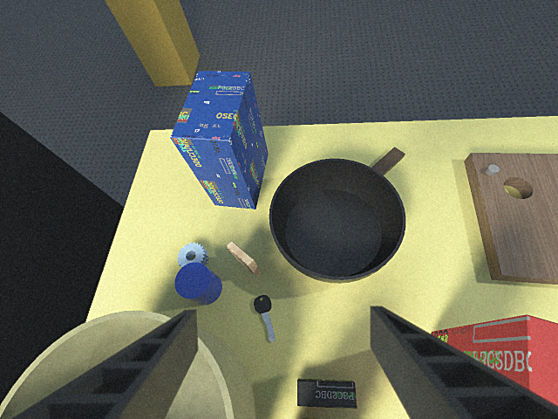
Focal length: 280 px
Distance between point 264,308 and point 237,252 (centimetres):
7.0cm
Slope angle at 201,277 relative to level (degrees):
0°
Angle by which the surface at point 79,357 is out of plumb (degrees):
1°
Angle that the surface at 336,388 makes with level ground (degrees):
0°
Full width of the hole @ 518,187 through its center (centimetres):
2.9cm
